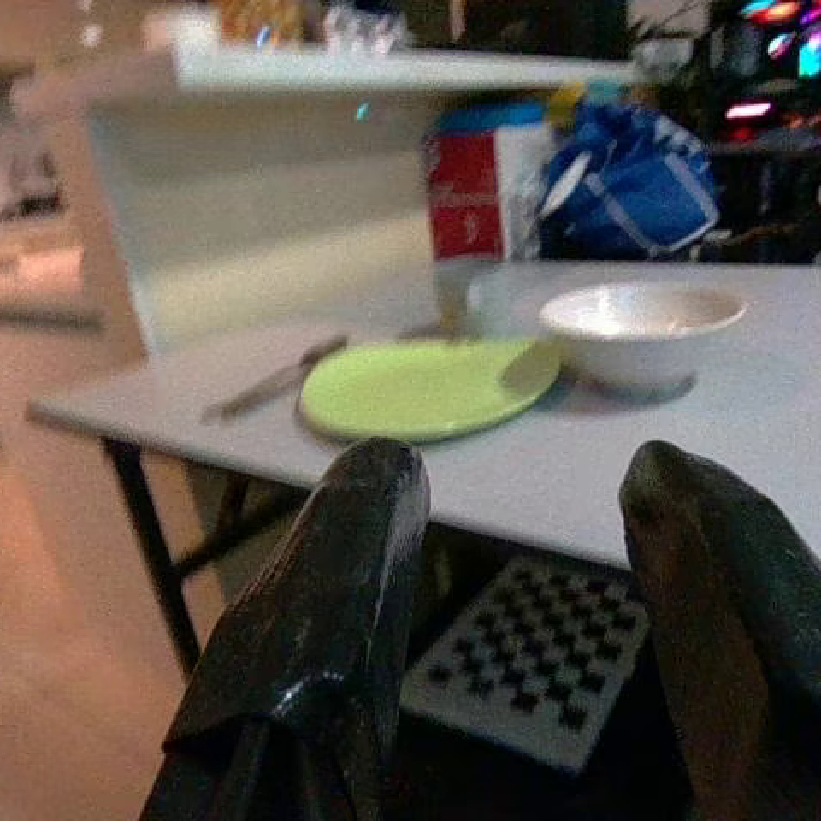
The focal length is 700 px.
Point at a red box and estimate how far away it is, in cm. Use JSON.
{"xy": [464, 195], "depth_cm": 113.1}
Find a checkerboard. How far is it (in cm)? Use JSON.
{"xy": [539, 664], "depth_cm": 85.1}
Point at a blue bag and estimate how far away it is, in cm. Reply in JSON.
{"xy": [630, 180], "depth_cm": 106.9}
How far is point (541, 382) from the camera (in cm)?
54.9
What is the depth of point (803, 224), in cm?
112.9
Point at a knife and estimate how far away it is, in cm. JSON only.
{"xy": [274, 378], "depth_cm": 64.8}
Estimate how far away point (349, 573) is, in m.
0.07
